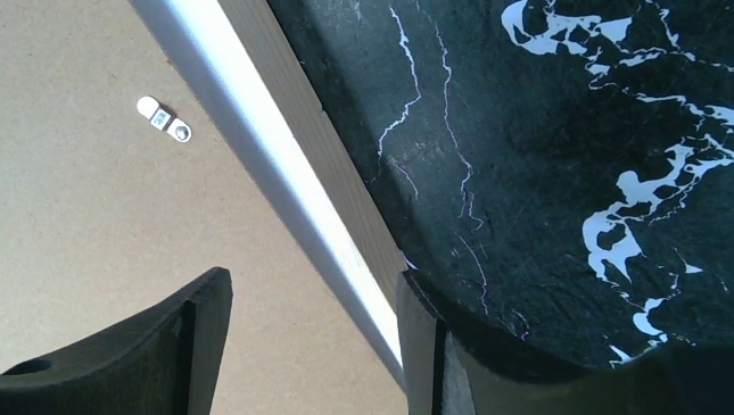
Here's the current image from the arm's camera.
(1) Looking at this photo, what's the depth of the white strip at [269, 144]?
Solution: The white strip at [269, 144] sits about 20 cm away.
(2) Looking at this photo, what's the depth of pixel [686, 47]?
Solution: Pixel [686, 47] sits about 12 cm away.
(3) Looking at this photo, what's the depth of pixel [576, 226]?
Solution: Pixel [576, 226] sits about 16 cm away.
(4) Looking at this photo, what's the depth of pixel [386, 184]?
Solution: Pixel [386, 184] sits about 20 cm away.
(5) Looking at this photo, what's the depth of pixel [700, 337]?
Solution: Pixel [700, 337] sits about 16 cm away.
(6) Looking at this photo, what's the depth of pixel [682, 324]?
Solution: Pixel [682, 324] sits about 16 cm away.
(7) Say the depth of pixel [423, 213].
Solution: It's 20 cm away.
